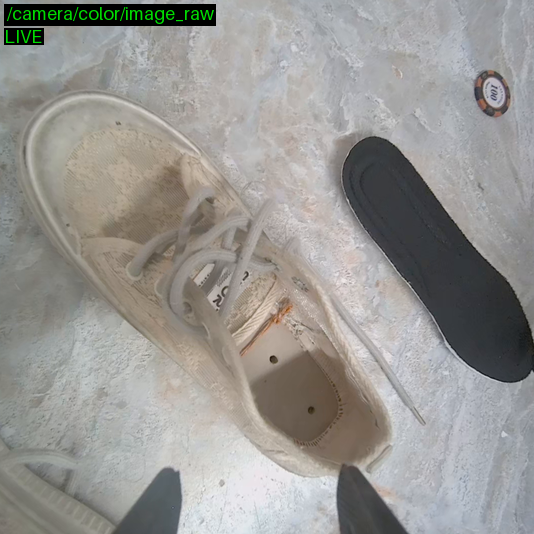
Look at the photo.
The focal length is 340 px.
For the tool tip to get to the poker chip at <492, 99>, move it 21.1 centimeters right, 9.1 centimeters up and 28.4 centimeters forward.
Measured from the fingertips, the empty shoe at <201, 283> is 8.2 centimeters away.
